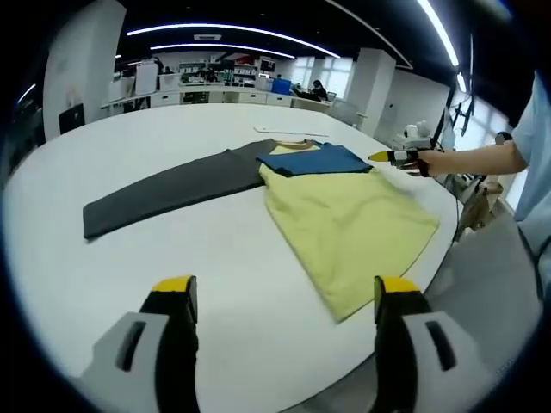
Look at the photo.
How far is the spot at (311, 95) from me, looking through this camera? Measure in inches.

Somewhere near 103.5 in.

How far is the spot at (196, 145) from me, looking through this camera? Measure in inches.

Somewhere near 15.2 in.

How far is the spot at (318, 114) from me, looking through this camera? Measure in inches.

Somewhere near 43.8 in.

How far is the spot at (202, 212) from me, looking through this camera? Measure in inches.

Somewhere near 9.3 in.

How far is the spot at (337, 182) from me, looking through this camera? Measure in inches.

Somewhere near 13.9 in.

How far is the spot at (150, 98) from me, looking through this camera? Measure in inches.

Somewhere near 57.1 in.

